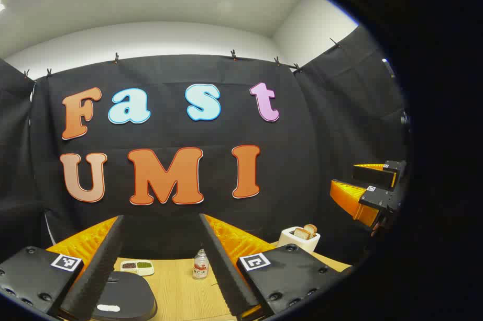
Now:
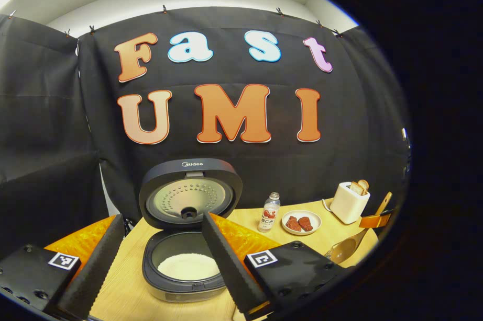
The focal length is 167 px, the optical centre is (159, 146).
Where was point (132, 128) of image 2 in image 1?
[72, 185]
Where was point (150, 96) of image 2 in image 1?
[87, 157]
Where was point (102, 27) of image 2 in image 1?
[58, 73]
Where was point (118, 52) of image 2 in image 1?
[65, 106]
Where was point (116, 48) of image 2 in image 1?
[64, 101]
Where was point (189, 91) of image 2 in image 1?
[123, 156]
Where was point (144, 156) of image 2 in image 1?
[85, 211]
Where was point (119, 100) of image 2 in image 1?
[61, 157]
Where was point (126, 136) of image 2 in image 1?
[67, 192]
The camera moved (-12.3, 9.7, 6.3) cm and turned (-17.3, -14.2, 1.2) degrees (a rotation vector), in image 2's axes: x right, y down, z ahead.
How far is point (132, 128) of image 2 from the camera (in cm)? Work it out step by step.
Same point in image 1: (72, 185)
Lens distortion: too large to triangulate
Depth by eye ≈ 94.4 cm
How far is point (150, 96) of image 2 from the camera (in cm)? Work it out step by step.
Same point in image 1: (87, 157)
Lens distortion: too large to triangulate
Depth by eye ≈ 85.2 cm
